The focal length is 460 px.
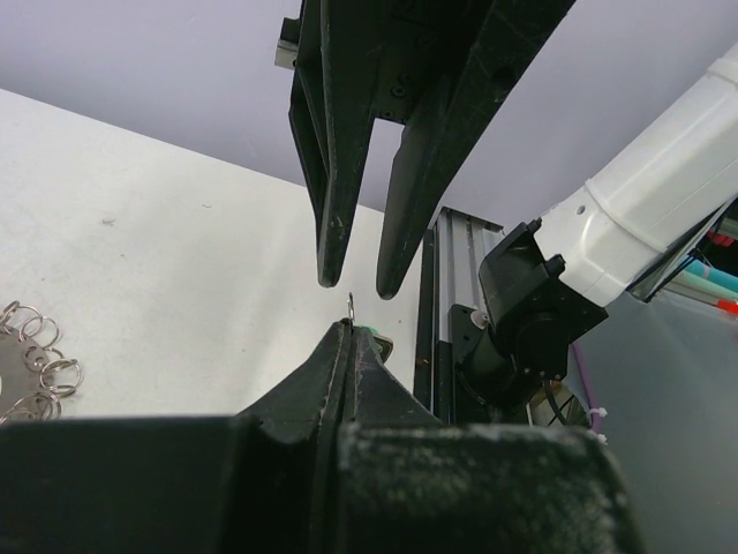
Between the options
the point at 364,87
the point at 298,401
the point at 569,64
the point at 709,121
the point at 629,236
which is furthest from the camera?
the point at 569,64

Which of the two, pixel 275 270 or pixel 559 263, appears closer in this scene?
pixel 559 263

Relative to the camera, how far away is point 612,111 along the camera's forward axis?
0.533 metres

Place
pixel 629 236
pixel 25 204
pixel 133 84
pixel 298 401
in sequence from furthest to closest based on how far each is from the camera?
pixel 133 84 > pixel 25 204 > pixel 629 236 > pixel 298 401

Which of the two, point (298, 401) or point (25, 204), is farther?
point (25, 204)

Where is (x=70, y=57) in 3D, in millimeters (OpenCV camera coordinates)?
(-382, -291, 579)

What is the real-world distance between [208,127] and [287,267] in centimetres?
28.4

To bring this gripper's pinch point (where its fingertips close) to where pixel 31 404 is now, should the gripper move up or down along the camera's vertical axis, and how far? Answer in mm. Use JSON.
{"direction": "down", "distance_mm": 60}

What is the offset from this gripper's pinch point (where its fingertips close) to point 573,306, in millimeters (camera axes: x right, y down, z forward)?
(145, -1, 156)

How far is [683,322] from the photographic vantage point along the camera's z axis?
61.1 cm

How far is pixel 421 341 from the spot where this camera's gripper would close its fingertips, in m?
0.297

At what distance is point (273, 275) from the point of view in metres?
0.445

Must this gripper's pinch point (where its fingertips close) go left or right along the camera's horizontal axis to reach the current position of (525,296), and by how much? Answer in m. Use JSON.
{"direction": "right", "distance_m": 0.112}

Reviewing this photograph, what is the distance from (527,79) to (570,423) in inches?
15.02

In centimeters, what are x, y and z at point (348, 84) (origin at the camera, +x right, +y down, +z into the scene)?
(-0.5, -5.7, 13.1)

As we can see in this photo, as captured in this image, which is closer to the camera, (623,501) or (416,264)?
(623,501)

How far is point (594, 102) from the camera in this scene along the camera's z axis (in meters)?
0.530

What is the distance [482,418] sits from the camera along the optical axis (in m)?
0.376

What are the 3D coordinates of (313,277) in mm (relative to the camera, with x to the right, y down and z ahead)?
(-54, -5, 459)

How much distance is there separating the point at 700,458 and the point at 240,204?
53.4 centimetres

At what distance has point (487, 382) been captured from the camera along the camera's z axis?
0.374 m

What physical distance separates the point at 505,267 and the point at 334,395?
0.274 m

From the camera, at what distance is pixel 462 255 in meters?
0.575

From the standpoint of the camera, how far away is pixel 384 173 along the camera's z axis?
625mm

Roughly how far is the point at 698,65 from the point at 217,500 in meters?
0.642

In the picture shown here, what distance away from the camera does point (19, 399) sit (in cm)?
28.4

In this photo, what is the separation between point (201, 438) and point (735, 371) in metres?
0.714
